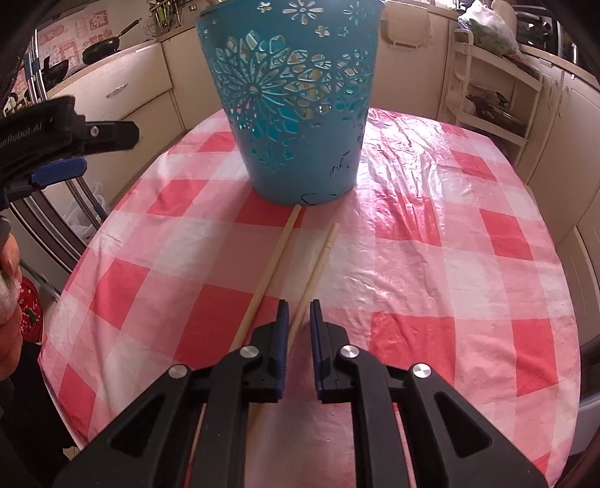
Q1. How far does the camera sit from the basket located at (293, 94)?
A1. About 10.4cm

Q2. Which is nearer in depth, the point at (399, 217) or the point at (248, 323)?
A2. The point at (248, 323)

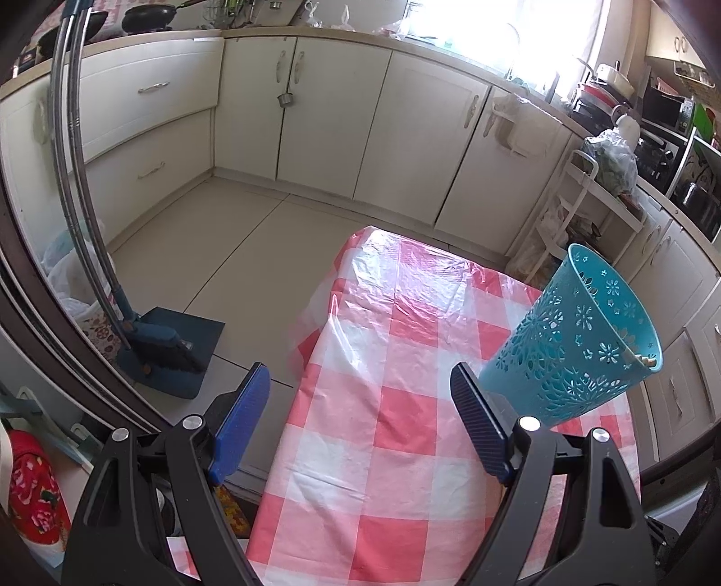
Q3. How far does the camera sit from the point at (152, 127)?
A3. About 63.1cm

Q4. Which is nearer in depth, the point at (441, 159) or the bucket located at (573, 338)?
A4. The bucket located at (573, 338)

